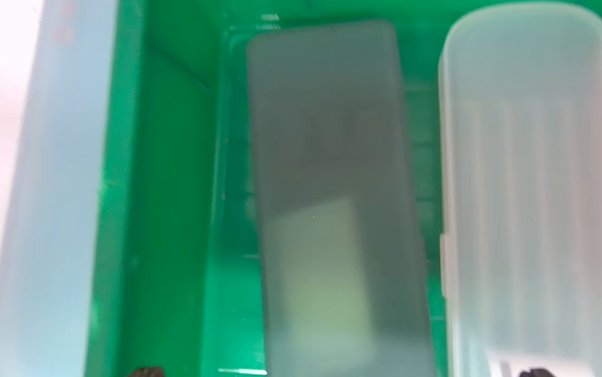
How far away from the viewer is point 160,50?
15.5cm

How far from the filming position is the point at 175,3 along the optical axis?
0.532ft

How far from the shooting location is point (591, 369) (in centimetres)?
13.3

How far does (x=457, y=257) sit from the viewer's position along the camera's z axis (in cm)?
14.6

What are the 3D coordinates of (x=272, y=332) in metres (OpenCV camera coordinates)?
(-0.011, 0.056, 0.156)

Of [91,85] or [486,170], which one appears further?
[91,85]

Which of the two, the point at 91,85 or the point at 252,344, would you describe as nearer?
the point at 252,344

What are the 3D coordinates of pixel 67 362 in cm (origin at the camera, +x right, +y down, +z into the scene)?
(-10.2, 7.2, 18.0)

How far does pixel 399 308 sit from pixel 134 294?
0.330ft

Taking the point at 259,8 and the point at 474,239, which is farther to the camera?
the point at 259,8

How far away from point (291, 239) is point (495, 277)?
8.7 cm

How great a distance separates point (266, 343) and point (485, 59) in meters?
0.15

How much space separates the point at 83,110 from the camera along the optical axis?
20.9 centimetres

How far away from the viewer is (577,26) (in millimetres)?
148

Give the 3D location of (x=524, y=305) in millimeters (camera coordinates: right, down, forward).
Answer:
(94, 45, 140)

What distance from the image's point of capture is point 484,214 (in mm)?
146

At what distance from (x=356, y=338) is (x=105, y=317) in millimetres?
91

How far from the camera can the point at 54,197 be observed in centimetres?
19.4

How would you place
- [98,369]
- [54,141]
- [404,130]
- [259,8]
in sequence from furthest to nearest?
[54,141] → [259,8] → [404,130] → [98,369]

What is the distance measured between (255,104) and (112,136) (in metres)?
0.06

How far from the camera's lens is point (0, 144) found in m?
0.22

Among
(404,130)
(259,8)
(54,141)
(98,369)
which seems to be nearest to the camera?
(98,369)

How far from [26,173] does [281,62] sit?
0.476ft
